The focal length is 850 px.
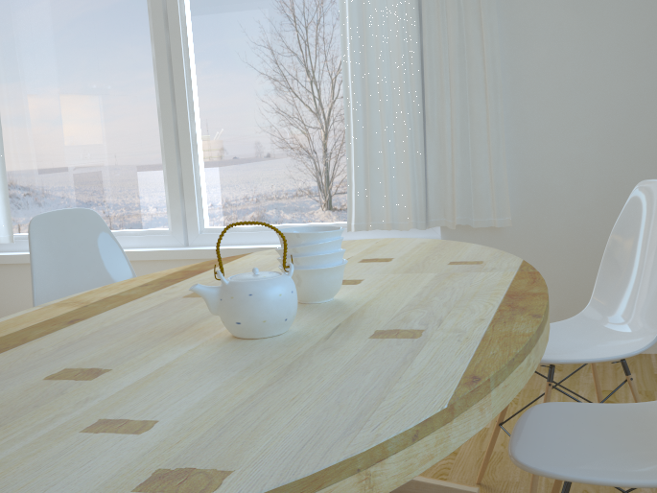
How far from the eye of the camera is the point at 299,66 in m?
4.20

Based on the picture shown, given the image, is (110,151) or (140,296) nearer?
(140,296)

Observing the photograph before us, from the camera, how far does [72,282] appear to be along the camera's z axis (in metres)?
2.75

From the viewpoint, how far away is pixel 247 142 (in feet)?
14.3

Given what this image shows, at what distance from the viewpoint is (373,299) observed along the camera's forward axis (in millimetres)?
1825

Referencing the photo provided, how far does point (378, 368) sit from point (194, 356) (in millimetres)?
346

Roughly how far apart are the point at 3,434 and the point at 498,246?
3063mm

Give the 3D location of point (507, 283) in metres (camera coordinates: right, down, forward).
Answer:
(0.40, 0.08, 1.89)

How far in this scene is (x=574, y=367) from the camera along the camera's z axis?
3669 mm

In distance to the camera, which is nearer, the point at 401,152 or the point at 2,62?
the point at 401,152

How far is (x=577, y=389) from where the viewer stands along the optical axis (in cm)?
337

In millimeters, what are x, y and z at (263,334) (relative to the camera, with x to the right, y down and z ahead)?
(-117, 158, 1541)

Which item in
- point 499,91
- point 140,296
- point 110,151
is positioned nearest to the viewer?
point 140,296

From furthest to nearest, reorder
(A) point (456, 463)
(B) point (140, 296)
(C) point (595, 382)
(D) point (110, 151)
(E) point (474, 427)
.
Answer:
(D) point (110, 151) > (A) point (456, 463) > (C) point (595, 382) > (B) point (140, 296) > (E) point (474, 427)

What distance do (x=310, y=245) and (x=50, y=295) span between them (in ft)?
3.96

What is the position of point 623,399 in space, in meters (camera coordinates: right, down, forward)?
(1.14, 0.59, 3.21)

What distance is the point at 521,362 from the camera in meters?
1.35

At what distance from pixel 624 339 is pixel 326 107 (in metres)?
2.25

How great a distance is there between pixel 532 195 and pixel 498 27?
0.78 metres

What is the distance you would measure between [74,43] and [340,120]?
4.98 feet

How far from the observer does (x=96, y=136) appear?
4.60 m

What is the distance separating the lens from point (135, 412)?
1179mm

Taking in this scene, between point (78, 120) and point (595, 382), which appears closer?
point (595, 382)
